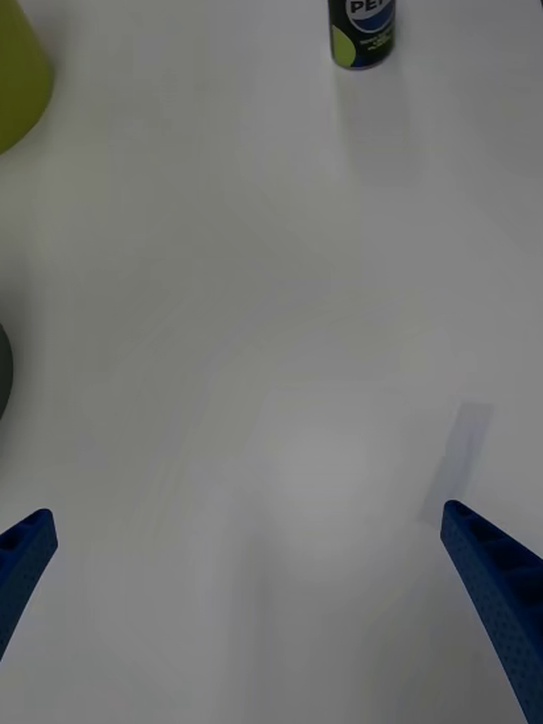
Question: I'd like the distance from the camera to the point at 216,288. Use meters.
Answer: 0.401

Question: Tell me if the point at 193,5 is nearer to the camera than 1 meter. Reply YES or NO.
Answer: YES

